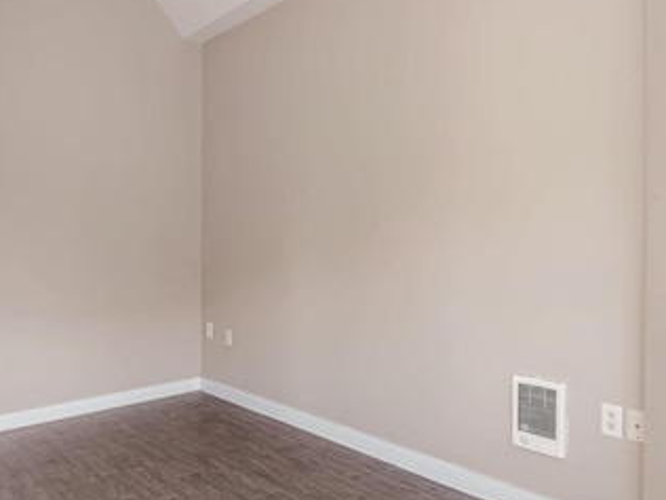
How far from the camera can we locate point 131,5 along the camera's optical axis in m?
3.79

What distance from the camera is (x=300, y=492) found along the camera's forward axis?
253cm

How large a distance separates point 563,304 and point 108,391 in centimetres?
288

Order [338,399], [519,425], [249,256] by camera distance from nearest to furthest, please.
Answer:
[519,425], [338,399], [249,256]

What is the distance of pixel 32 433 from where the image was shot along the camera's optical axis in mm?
3273

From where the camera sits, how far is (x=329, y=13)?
3.12 m

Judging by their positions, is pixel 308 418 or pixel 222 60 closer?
pixel 308 418

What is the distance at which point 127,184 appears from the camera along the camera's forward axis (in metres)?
3.81

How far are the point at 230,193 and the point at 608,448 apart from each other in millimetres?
2704

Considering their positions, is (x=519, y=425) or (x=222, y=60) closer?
(x=519, y=425)

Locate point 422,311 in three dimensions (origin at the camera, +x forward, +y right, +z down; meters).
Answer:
(2.67, 0.41, 0.28)

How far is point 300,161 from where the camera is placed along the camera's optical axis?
3348 millimetres

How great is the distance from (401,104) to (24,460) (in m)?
2.55

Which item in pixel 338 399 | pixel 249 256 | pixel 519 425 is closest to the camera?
pixel 519 425

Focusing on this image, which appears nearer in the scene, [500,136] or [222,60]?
[500,136]

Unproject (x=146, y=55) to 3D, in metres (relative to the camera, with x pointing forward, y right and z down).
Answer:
(3.87, -1.25, -1.30)

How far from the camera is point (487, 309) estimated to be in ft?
7.90

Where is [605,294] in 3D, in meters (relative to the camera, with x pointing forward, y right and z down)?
(2.04, 0.96, 0.16)

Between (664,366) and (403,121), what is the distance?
1535mm

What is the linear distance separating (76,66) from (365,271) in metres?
2.23

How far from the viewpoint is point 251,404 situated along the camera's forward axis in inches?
146

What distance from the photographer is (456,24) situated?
98.2 inches

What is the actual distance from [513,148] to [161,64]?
2.64 m
